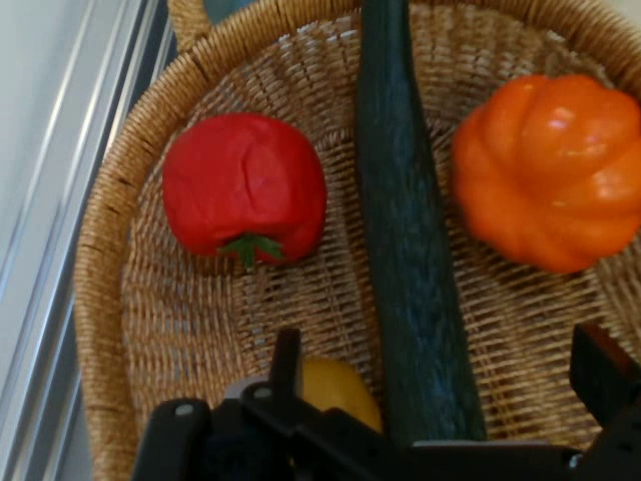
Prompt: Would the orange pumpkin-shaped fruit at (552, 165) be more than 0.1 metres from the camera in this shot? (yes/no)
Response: Yes

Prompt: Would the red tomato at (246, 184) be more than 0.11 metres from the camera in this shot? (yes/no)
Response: Yes

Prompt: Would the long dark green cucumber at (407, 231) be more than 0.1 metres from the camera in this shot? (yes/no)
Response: Yes

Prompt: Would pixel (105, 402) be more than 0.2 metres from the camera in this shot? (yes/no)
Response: Yes

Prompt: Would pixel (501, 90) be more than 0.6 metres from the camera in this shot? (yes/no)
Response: No

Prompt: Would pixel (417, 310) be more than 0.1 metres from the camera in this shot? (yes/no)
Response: Yes

